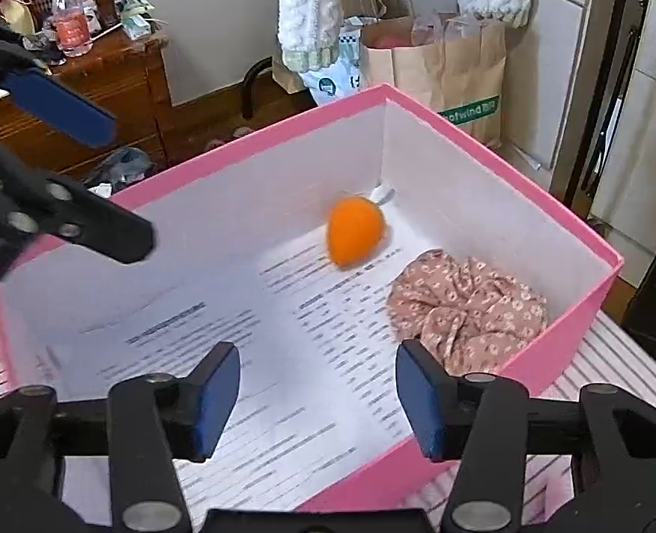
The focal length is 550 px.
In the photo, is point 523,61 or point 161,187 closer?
point 161,187

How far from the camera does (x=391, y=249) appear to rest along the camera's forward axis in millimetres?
409

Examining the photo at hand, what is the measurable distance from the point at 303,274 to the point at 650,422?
1.080 feet

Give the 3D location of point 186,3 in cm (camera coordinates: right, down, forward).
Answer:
(-37.9, -70.2, 134.9)

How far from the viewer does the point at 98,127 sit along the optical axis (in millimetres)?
224

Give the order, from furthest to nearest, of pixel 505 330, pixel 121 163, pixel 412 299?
pixel 121 163 → pixel 412 299 → pixel 505 330

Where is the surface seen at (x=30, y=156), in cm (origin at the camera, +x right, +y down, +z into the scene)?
(-60.8, -21.8, 101.1)

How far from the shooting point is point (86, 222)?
16.7 cm

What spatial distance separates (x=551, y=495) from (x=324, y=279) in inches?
8.29

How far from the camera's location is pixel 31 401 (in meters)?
0.09

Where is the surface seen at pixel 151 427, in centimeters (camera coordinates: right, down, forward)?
(-2.7, 2.5, 8.0)

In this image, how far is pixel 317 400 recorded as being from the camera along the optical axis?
0.33 metres

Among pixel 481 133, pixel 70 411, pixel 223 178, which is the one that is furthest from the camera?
pixel 481 133

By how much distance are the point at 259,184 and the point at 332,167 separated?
0.06 metres

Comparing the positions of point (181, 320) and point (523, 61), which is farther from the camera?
point (523, 61)

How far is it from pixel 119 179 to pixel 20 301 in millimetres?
783

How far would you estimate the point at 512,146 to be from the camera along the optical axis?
4.561ft

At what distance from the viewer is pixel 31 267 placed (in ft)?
0.95

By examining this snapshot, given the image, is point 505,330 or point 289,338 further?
point 289,338

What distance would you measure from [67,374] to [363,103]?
0.875 ft

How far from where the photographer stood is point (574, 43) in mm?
1076

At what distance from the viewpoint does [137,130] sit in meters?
1.11

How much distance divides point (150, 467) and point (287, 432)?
26.0 cm
